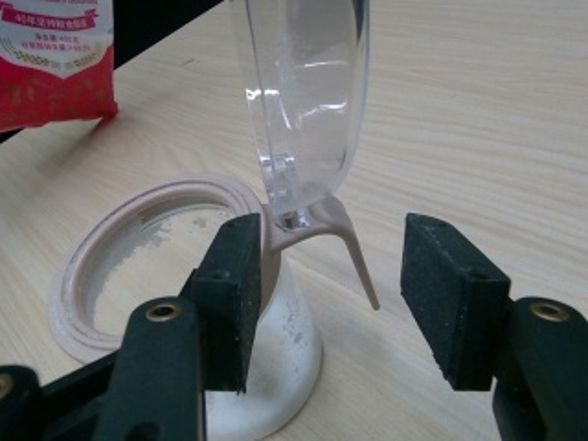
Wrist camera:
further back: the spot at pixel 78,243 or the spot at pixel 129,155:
the spot at pixel 129,155
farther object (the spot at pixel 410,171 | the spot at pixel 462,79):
the spot at pixel 462,79
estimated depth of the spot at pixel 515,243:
8.2 inches
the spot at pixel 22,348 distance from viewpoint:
9.7 inches
